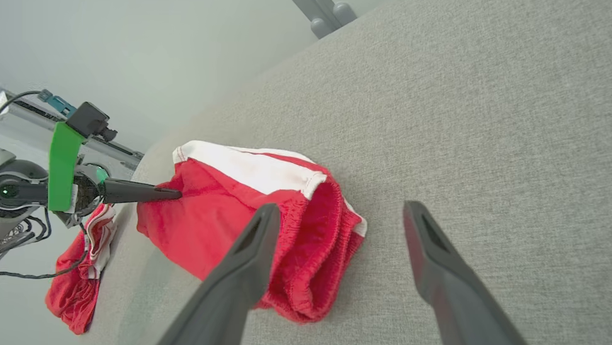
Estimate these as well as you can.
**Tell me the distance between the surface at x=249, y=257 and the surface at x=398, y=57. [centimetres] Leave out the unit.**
27.3

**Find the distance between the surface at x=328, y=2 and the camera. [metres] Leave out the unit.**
0.708

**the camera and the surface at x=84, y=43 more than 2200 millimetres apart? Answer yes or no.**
no

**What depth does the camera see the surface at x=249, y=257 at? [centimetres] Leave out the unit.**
8.4

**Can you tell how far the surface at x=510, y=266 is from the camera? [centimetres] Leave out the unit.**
16.6

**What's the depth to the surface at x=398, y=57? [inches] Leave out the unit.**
11.7

